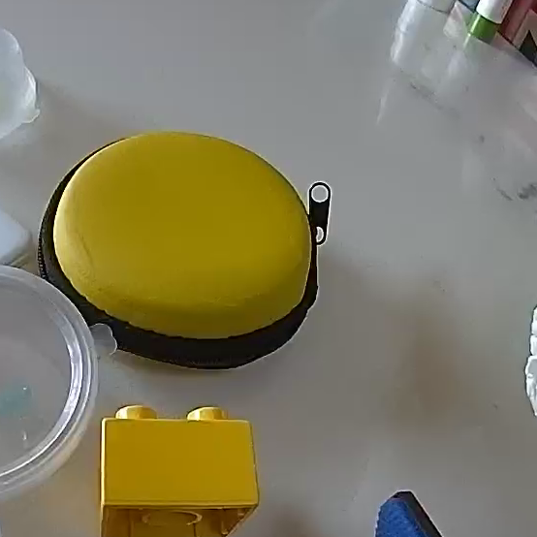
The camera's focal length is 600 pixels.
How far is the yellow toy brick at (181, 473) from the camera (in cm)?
12.2
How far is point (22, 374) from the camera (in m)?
0.145
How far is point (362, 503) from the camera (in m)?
0.154
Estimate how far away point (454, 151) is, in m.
0.247
